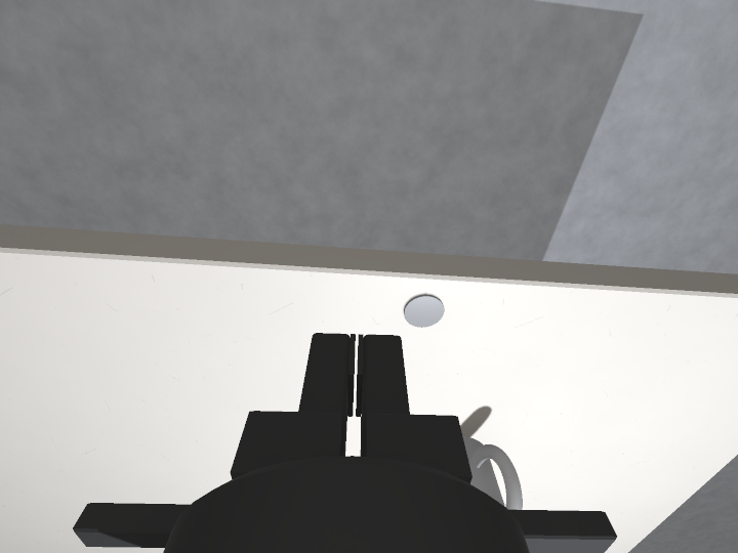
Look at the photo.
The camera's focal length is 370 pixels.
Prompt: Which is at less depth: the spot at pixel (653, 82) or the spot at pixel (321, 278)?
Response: spot at pixel (321, 278)

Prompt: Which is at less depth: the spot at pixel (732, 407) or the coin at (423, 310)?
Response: coin at (423, 310)

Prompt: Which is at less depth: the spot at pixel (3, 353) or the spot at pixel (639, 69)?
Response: spot at pixel (3, 353)

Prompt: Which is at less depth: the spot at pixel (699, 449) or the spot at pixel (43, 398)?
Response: spot at pixel (43, 398)

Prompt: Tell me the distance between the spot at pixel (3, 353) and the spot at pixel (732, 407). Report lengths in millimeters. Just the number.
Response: 540

